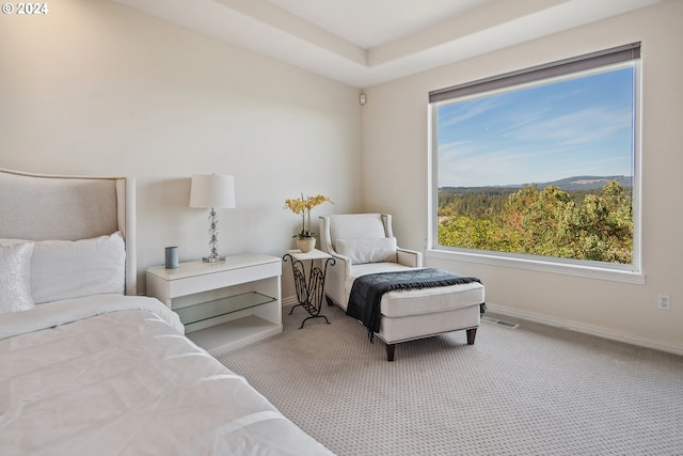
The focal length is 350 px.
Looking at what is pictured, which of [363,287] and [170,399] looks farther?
[363,287]

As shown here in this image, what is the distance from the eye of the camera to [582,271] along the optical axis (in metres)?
2.98

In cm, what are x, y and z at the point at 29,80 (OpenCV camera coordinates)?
(-194, -92, 218)

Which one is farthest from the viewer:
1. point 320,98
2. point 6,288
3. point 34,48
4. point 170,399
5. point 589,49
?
point 320,98

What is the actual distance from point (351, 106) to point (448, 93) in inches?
46.5

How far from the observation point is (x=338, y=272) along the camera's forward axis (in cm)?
325

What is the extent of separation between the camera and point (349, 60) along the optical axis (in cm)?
355

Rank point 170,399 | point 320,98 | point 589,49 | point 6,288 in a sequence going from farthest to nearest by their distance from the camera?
point 320,98
point 589,49
point 6,288
point 170,399

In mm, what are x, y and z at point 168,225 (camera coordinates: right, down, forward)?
(-1399, -17, 2830)

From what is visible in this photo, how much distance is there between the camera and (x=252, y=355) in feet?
8.56

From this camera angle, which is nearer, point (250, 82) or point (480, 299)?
point (480, 299)

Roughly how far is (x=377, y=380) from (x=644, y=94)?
2883 mm

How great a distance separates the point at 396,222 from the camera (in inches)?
167

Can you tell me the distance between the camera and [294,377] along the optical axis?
2273 mm

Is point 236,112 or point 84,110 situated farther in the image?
point 236,112

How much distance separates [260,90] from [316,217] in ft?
4.66

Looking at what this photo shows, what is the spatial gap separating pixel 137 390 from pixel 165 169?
2.14 meters

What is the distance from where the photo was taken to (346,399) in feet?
6.61

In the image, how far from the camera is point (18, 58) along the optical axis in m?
2.15

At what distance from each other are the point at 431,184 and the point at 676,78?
6.87 ft

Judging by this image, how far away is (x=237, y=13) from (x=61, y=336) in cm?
240

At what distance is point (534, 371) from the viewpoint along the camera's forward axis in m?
2.34

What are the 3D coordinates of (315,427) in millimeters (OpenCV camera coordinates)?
(-133, 1012, 1778)
